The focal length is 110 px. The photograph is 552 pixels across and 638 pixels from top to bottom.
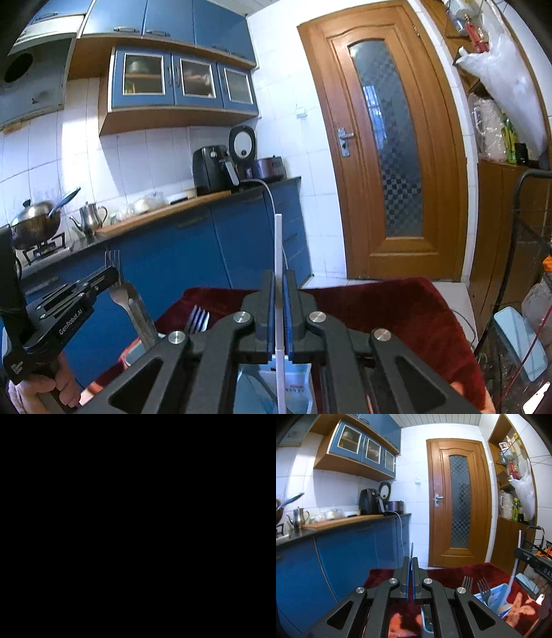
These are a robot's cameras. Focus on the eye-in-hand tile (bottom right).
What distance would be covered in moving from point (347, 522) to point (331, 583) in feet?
1.184

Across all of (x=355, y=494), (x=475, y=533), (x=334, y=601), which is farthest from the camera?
(x=475, y=533)

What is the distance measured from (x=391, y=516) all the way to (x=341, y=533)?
21.27 inches

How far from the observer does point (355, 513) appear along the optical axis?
2.837 feet

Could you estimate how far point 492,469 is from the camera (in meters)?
0.958

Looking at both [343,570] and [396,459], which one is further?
[396,459]

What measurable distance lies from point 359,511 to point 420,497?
2.702ft

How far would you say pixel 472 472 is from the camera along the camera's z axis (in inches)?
42.47

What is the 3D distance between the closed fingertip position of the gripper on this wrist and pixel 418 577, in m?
0.046

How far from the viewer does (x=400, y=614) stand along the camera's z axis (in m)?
0.213

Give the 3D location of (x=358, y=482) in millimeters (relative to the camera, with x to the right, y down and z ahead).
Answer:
(-671, -624, 1127)

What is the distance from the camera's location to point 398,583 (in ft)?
0.248

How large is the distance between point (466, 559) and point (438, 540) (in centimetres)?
49.1

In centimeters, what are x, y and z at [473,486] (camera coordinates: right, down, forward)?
(80.9, -58.8, 112.2)

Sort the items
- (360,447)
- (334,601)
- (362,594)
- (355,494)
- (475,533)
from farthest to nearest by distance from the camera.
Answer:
(475,533) > (355,494) > (360,447) > (334,601) > (362,594)

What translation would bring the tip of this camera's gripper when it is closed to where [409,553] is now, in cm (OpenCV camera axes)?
(-3.9, 29.6, 146.4)

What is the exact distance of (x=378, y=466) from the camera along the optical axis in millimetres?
1007

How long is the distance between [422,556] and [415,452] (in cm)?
158.8

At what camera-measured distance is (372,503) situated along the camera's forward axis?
1.001 m

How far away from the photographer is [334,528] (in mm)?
442

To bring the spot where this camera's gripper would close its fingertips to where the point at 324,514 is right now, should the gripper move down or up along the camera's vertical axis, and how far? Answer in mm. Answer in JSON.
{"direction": "up", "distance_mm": 173}

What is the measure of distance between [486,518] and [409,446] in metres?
1.546

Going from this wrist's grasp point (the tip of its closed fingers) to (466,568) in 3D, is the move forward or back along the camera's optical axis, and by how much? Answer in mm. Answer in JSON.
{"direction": "forward", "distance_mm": 291}

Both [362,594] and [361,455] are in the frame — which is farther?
[361,455]

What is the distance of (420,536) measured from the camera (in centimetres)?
151.1

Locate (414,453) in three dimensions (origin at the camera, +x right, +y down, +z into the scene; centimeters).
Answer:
(4.1, -116.3, 126.6)

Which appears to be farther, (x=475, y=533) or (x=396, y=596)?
(x=475, y=533)
